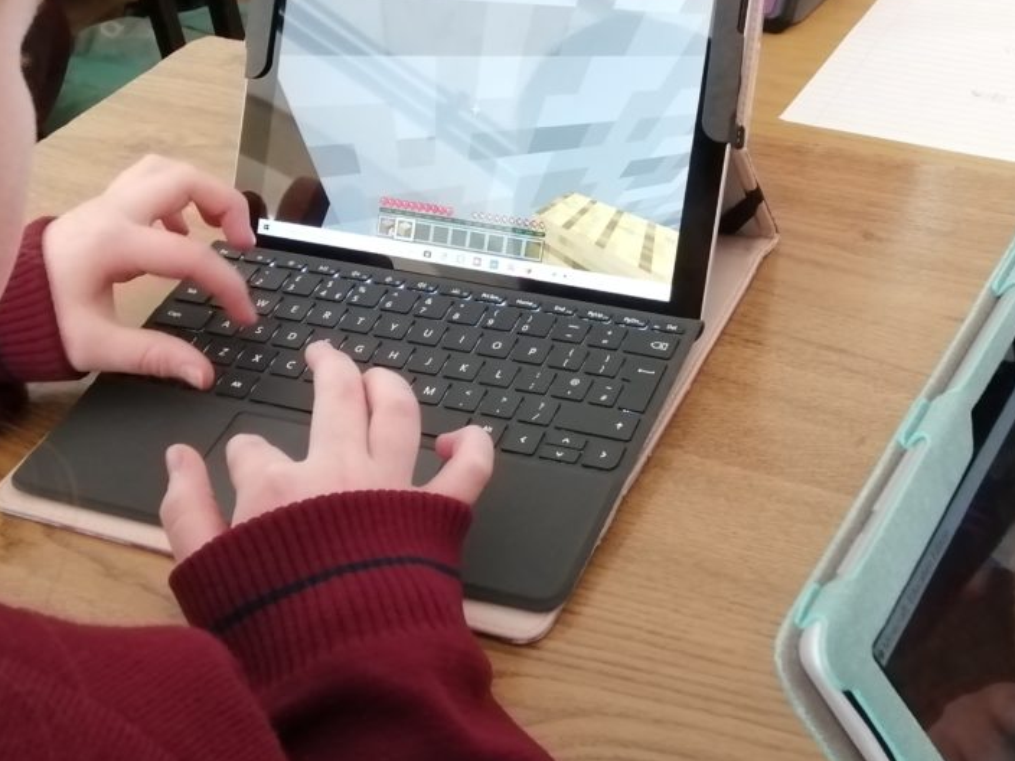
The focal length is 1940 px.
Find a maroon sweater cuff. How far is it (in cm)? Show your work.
Pixel: (326, 578)
Opposite edges: (185, 608), (460, 546)
Apparent size = √((460 - 185)² + (608 - 546)²) = 282 px
Real size ≈ 10.4 cm
Depth = focal length · real size / apparent size = 1940 · 10.4 / 282 = 71.5 cm
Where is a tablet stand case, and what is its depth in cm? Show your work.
Pixel: (718, 304)
Opposite edges: (3, 510), (772, 215)
Apparent size = √((772 - 3)² + (510 - 215)²) = 824 px
Real size ≈ 37.6 cm
Depth = focal length · real size / apparent size = 1940 · 37.6 / 824 = 88.5 cm
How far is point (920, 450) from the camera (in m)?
0.557
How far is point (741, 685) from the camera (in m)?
0.711
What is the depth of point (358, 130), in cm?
90.6
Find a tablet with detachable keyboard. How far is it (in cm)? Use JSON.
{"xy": [464, 221], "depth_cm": 87.9}
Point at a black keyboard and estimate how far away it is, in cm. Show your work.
Pixel: (444, 353)
Opposite edges: (162, 306), (661, 389)
Apparent size = √((661 - 162)² + (389 - 306)²) = 506 px
Real size ≈ 21.9 cm
Depth = focal length · real size / apparent size = 1940 · 21.9 / 506 = 84.0 cm
